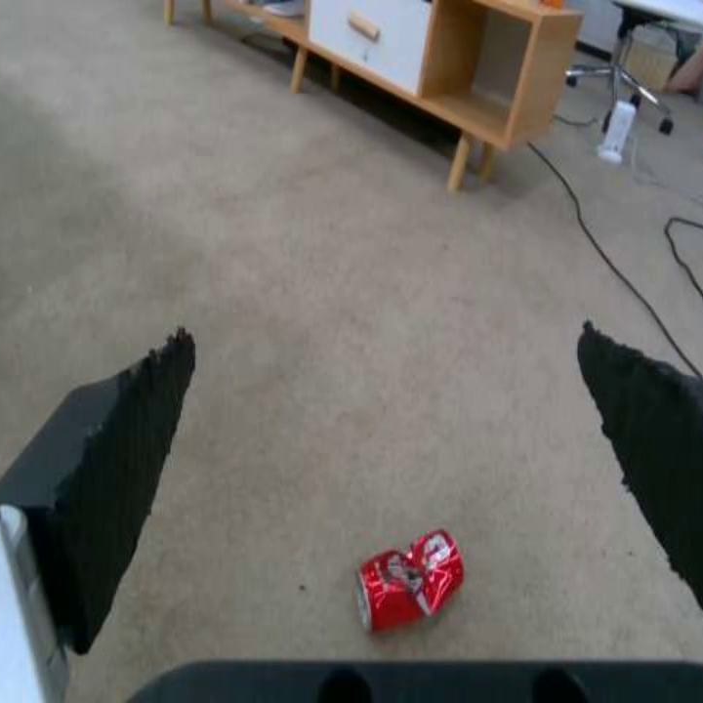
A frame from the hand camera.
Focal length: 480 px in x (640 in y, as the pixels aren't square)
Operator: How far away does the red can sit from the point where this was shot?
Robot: Close to 0.530 m.
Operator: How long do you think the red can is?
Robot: 0.127 m or so.
